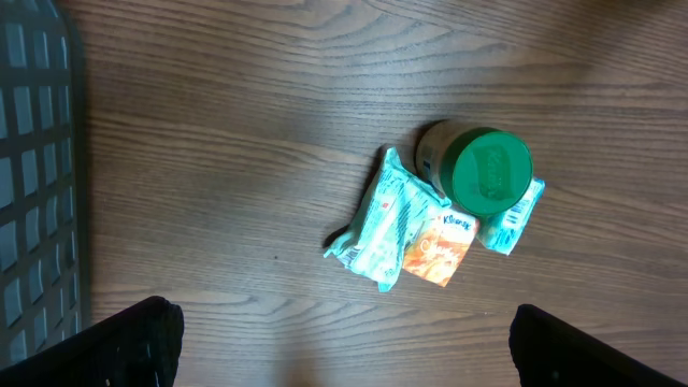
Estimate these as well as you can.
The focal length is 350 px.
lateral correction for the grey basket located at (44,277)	left
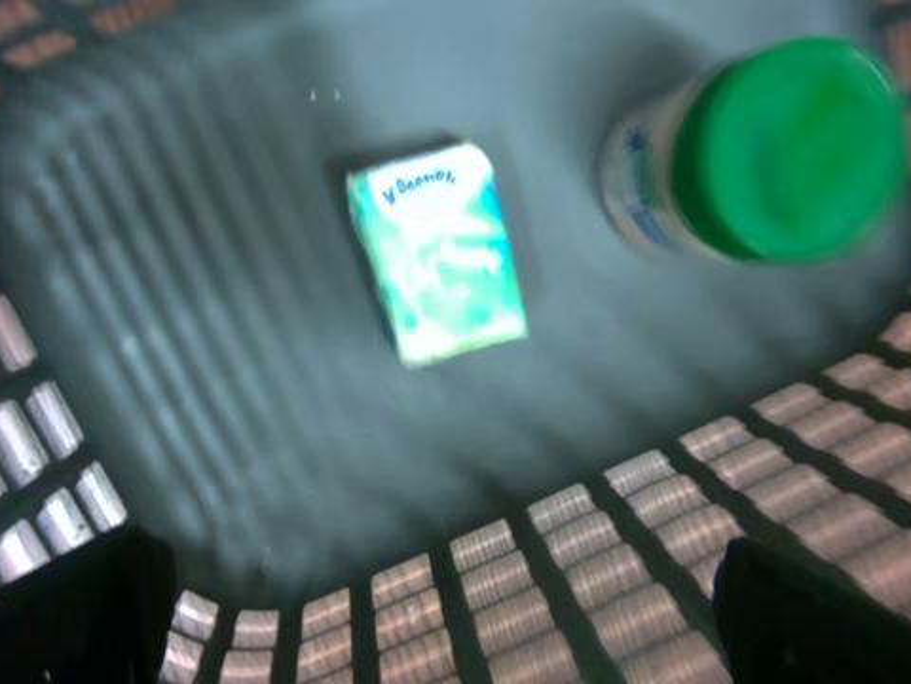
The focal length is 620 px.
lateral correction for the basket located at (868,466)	right
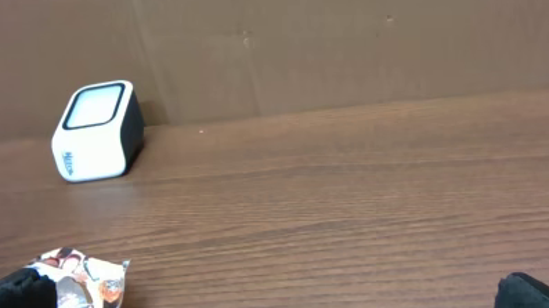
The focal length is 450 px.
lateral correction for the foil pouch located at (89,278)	left
